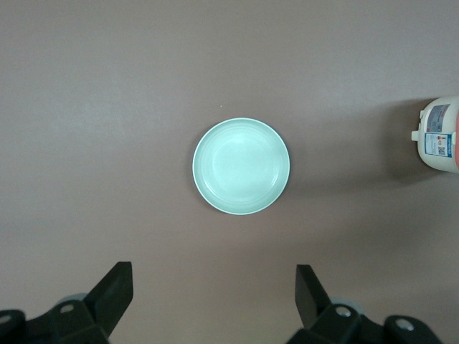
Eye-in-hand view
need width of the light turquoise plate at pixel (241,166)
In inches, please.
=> 7.2 inches
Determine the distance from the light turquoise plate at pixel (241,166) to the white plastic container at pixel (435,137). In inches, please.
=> I'd say 13.6 inches.
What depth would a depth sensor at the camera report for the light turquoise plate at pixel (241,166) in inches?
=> Looks like 21.5 inches.
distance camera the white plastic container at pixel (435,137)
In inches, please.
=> 18.9 inches, roughly.
